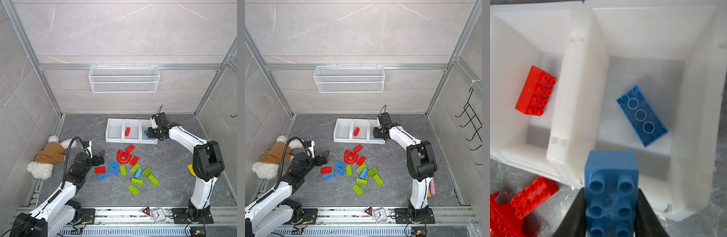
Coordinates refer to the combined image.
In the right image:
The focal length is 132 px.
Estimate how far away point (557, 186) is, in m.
0.203
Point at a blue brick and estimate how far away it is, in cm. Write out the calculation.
Pixel: (611, 164)
Edges: (584, 193), (637, 193)
Size in the image = 637 − 584 = 53 px
Actual size ≈ 3.0 cm
Depth = focal length × actual size ÷ size in the image = 132 × 3.0 ÷ 53 = 7.5 cm
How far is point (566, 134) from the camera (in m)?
0.115
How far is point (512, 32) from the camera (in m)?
0.170
